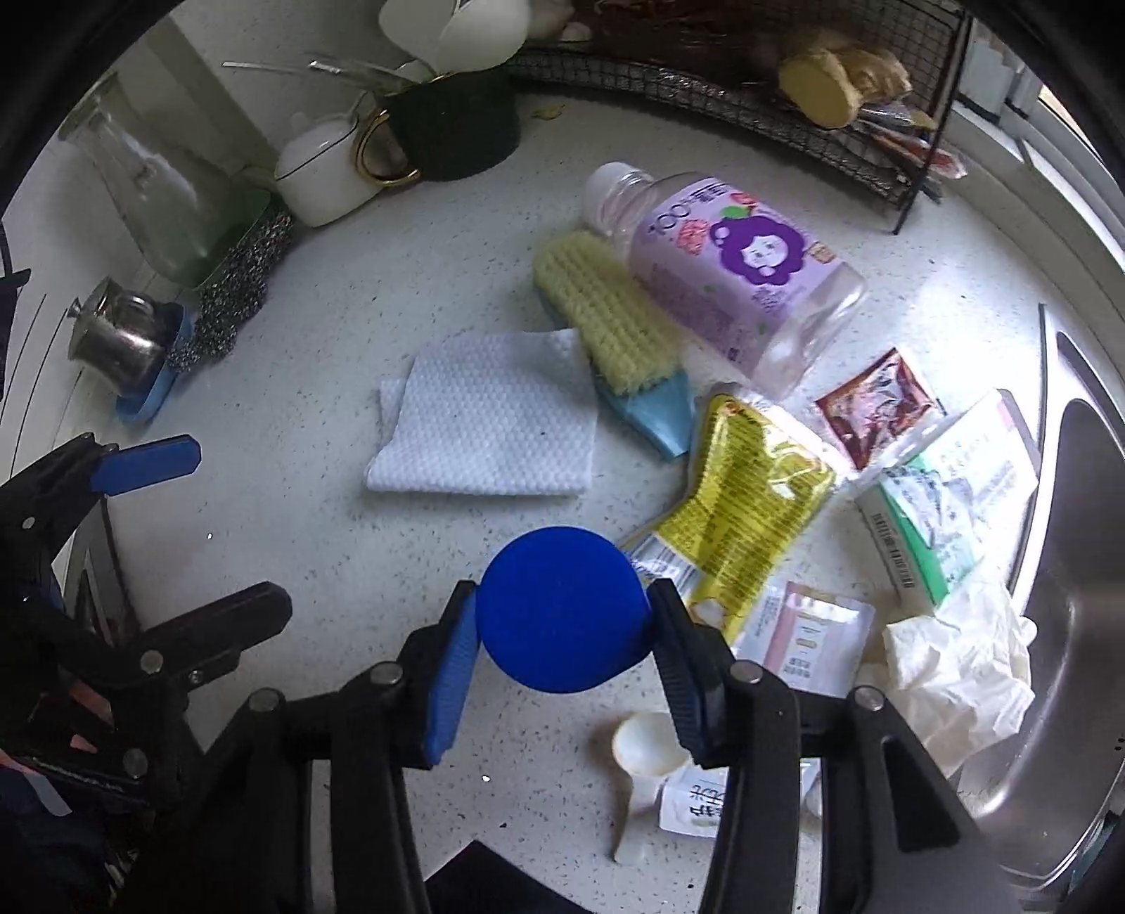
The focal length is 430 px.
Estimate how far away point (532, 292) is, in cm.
20.9
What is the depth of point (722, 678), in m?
0.069
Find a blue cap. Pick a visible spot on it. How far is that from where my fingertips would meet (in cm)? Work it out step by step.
Where the fingertips would meet: pixel (568, 596), depth ≈ 12.9 cm
Blue cap: pixel (564, 616), depth ≈ 9.9 cm
Forward = object depth − fingertip depth = 9.9 − 12.9 = -3.0 cm
Right of the fingertips ≈ -0.1 cm
Down from the fingertips ≈ -0.3 cm
Straight-line distance = √(forward² + right² + down²) = √((-3.0)² + (-0.1)² + (-0.3)²) = 3.0 cm
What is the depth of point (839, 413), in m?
0.167
